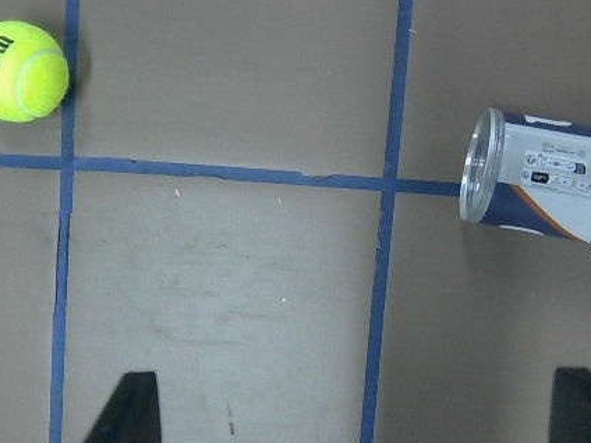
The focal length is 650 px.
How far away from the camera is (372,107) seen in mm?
461

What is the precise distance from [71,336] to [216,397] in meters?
0.119

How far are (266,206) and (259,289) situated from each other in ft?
0.200

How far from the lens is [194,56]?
1.541ft

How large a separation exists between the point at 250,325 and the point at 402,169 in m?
0.159

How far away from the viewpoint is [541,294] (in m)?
0.462

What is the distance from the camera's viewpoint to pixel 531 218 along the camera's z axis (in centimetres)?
39.9

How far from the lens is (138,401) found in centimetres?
13.0

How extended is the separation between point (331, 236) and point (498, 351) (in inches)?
5.79

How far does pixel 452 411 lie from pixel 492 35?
27.0cm

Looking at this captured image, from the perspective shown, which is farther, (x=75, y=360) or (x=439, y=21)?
(x=75, y=360)

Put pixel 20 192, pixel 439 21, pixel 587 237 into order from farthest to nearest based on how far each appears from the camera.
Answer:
pixel 20 192 > pixel 439 21 > pixel 587 237

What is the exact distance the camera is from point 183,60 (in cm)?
47.1

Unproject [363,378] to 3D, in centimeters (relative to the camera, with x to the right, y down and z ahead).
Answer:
(5.0, 11.6, 47.8)

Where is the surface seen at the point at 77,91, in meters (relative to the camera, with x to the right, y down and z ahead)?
(-0.159, -0.095, 0.480)

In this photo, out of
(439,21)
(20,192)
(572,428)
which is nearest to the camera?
(572,428)

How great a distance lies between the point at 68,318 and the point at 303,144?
22.0cm

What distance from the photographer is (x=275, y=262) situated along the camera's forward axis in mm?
477

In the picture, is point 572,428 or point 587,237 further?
point 587,237

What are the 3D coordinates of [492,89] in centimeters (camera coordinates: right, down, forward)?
(13.7, -9.2, 45.3)

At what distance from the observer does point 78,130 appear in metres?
0.482

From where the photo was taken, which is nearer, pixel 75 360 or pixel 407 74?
pixel 407 74

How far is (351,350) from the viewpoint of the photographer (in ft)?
1.567
